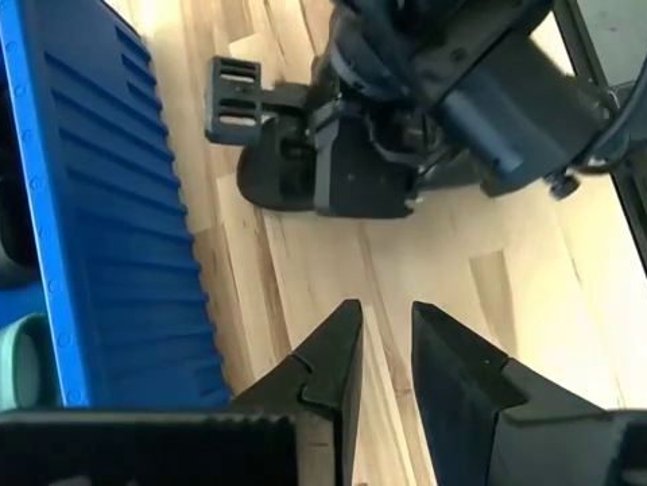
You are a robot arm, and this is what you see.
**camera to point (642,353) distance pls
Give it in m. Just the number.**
0.335

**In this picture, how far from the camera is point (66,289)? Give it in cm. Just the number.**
25.9

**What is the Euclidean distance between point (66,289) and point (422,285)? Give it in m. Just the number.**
0.275

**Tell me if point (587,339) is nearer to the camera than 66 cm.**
yes

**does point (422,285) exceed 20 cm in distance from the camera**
yes

